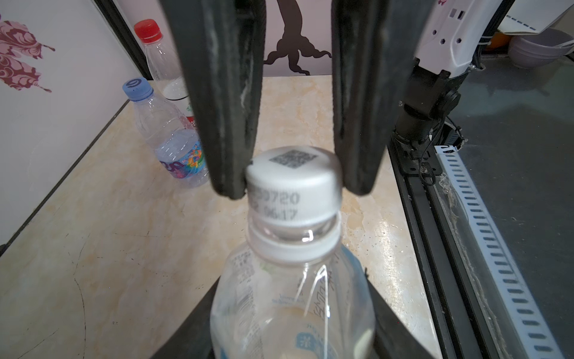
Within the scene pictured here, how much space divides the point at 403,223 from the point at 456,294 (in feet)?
0.341

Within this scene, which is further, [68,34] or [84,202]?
[68,34]

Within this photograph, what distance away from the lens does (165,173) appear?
43.0 centimetres

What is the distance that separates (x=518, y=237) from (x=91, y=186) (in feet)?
2.565

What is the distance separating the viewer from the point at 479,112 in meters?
0.458

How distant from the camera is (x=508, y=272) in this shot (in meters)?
0.282

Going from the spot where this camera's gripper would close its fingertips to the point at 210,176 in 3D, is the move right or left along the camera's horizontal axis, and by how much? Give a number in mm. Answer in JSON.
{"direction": "left", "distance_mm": 21}

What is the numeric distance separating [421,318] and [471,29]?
34.9 cm

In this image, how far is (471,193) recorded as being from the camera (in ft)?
1.154

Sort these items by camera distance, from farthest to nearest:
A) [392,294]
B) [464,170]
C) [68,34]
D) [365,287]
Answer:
[68,34]
[464,170]
[392,294]
[365,287]

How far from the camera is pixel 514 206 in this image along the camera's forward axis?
0.333 m

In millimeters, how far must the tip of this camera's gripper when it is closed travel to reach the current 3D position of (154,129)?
305

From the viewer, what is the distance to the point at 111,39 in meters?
0.585

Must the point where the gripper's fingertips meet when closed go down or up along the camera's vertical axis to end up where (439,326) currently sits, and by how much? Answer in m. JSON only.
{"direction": "down", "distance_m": 0.135}

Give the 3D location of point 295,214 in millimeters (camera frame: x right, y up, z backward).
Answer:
(2, -11, -58)

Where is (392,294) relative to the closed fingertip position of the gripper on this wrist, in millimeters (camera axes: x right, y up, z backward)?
(143, -108, -183)

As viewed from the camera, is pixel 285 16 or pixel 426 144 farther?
pixel 285 16

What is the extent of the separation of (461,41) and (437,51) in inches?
1.09

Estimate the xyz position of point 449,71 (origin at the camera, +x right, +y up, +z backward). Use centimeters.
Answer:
(22.5, 13.2, -28.2)

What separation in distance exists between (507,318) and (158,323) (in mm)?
459

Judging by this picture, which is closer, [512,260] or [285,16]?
[512,260]

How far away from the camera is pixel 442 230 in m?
0.324

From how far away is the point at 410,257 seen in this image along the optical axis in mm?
303

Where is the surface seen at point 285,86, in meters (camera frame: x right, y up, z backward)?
(-0.011, 0.230, -0.580)

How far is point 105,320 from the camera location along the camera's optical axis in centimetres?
28.4

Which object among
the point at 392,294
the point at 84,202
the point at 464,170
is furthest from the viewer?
the point at 84,202

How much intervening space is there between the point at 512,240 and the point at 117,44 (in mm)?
1016
